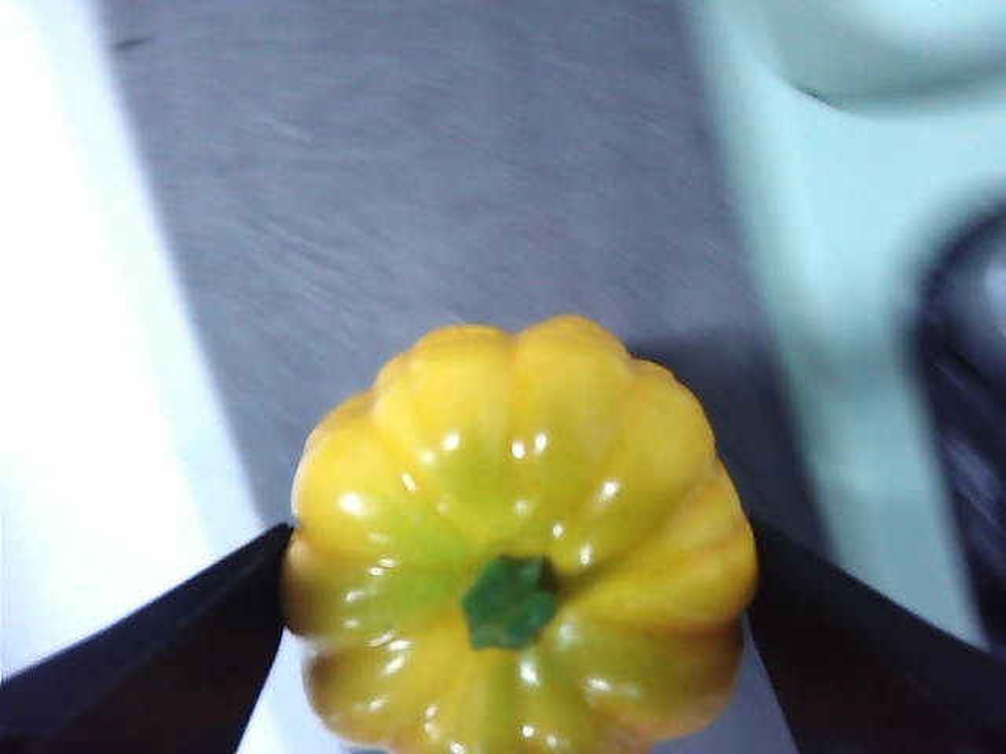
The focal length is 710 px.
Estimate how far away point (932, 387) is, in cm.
14.7
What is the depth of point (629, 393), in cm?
10.0
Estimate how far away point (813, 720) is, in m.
0.10
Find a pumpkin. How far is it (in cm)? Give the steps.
Pixel: (521, 536)
Edge pixels: (294, 534), (752, 534)
Apparent size = 752 - 294 = 458 px
Actual size ≈ 6.5 cm
Depth = focal length * actual size / apparent size = 710 * 6.5 / 458 = 10.1 cm
